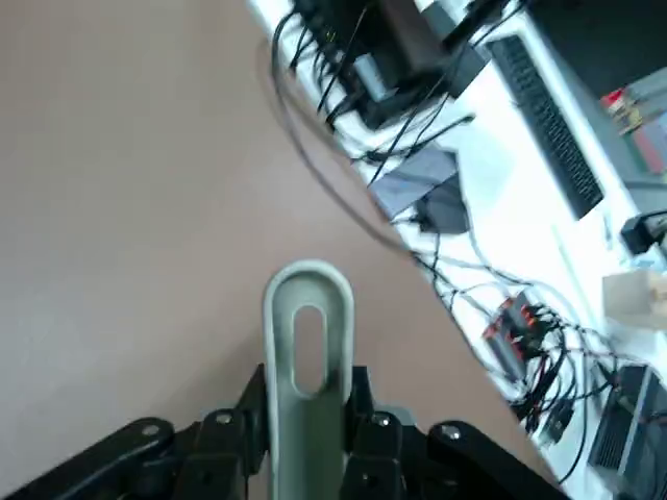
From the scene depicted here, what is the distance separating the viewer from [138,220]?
0.47m

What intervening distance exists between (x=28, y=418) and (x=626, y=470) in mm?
884

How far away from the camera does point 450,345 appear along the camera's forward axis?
25.49 inches

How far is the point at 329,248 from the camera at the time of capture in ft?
1.91

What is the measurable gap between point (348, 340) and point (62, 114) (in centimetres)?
49.1

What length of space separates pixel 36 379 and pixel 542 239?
33.25 inches

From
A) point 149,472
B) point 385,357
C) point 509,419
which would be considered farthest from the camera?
point 509,419

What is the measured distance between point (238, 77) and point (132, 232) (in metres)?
0.27

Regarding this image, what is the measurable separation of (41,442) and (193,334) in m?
0.17

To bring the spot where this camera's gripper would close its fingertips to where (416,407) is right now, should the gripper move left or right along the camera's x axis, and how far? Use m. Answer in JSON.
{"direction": "right", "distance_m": 0.127}

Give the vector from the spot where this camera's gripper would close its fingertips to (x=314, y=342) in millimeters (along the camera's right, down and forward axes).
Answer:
(-20, 64, 382)

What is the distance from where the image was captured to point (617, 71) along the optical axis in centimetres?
68.5

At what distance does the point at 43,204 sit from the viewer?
427mm

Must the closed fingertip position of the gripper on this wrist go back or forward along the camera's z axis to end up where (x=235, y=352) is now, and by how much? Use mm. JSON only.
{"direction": "forward", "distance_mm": 331}

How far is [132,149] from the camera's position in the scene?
484mm

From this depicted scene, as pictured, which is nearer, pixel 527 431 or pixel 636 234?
pixel 527 431

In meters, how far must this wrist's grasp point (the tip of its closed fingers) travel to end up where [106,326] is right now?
0.36

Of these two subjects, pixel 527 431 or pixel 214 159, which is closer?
pixel 214 159

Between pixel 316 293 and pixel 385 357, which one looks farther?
pixel 385 357

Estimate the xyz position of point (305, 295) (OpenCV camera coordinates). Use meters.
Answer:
(-0.010, 0.014, 0.140)

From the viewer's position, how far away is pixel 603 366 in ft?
2.67

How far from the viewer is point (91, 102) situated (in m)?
0.47

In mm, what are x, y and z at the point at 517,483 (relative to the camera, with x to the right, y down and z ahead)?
(37, 47, 82)

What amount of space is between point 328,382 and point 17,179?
1.490ft

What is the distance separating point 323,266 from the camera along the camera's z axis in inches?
5.09

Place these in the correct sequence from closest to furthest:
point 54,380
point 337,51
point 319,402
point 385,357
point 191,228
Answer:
point 319,402
point 54,380
point 191,228
point 385,357
point 337,51

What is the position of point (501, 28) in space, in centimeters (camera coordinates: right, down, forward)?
(37.7, -51.6, 90.9)
